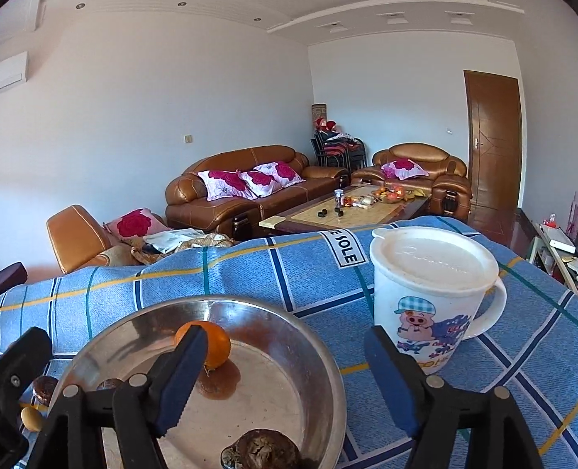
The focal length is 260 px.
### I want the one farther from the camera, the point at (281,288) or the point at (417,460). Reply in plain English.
I think the point at (281,288).

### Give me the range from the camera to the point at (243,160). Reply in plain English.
Approximately 9.4ft.

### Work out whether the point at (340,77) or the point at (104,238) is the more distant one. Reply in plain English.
The point at (340,77) is more distant.

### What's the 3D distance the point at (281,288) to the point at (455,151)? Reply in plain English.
I'd say 13.0ft.

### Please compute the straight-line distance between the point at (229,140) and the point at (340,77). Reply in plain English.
Estimated: 7.6ft.

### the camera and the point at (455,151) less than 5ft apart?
No

